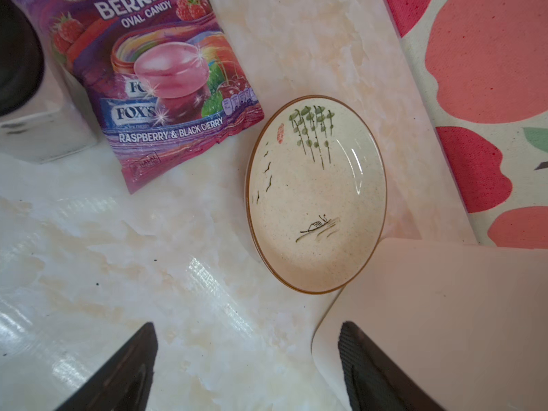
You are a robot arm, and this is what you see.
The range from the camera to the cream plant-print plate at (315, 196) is 25.4 cm.
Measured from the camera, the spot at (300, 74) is 24.9 cm away.
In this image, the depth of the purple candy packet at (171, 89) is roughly 15.0 cm.
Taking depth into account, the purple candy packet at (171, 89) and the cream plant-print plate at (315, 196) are 16.7 cm apart.
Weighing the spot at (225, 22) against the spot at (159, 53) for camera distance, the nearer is the spot at (159, 53).
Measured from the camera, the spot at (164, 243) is 17.7 cm away.
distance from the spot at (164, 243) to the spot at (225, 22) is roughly 19.1 cm
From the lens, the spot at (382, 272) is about 27.6 cm away.
